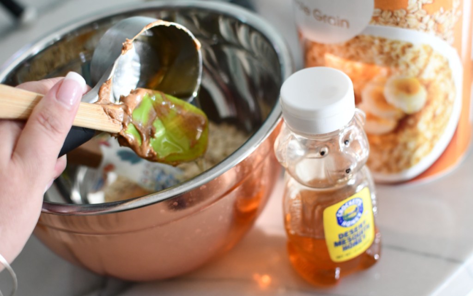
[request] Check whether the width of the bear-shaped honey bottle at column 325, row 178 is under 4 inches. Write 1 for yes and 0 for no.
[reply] 1
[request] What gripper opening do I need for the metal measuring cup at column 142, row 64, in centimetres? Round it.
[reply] Approximately 7 centimetres.
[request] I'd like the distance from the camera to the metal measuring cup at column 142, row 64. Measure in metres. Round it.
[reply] The depth is 0.53 metres.
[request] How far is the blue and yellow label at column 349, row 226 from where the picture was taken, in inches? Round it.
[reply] That's 19 inches.
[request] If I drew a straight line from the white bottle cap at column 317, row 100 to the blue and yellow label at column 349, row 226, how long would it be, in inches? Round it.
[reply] Roughly 4 inches.
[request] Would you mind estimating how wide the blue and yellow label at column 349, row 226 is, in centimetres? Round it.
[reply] I'd estimate 3 centimetres.
